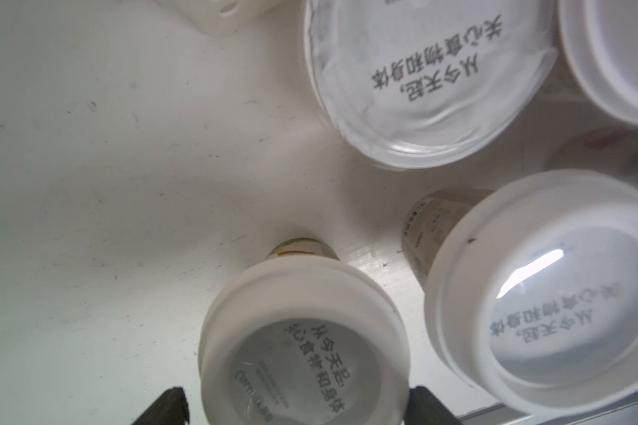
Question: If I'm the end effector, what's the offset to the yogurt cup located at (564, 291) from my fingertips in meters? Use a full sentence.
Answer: I can touch the yogurt cup located at (564, 291) with my fingertips by moving 0.084 metres right, 0.032 metres up and 0.012 metres forward.

